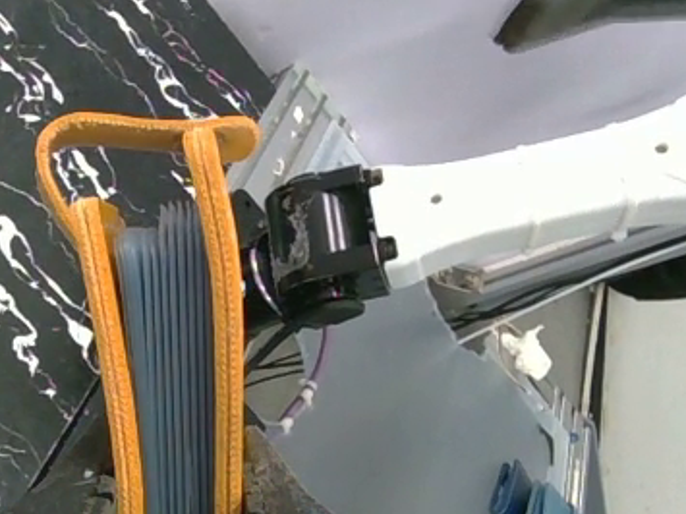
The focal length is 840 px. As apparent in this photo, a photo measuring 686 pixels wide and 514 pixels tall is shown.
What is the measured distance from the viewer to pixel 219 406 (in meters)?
0.10

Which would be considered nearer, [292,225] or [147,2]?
[292,225]

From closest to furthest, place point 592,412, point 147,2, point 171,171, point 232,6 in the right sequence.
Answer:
point 171,171
point 147,2
point 232,6
point 592,412

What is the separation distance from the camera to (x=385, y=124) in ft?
2.71

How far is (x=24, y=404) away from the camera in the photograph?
442mm

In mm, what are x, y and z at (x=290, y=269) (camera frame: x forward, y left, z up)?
(498, 32, -8)

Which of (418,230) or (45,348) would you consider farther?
(418,230)

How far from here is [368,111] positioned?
2.691ft

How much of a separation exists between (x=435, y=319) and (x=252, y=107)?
11.26 inches

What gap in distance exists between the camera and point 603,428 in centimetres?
312.7

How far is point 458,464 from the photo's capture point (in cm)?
80.0

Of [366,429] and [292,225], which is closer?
[292,225]

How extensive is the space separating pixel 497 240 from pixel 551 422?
54.3 cm

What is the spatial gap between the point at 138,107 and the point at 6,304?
209mm

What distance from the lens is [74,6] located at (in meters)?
0.59

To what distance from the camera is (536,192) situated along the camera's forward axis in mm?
501

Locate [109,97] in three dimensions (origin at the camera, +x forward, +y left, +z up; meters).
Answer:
(0.585, 0.167, 0.114)

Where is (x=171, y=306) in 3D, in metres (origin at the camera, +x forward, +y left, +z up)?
(0.105, 0.022, -0.006)

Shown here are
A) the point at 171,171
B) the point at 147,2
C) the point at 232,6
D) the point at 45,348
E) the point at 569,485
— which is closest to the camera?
the point at 45,348

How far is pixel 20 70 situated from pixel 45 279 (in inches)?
5.69

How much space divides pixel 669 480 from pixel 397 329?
2317mm

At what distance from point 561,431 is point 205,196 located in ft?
3.15

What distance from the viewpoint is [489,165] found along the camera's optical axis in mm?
509
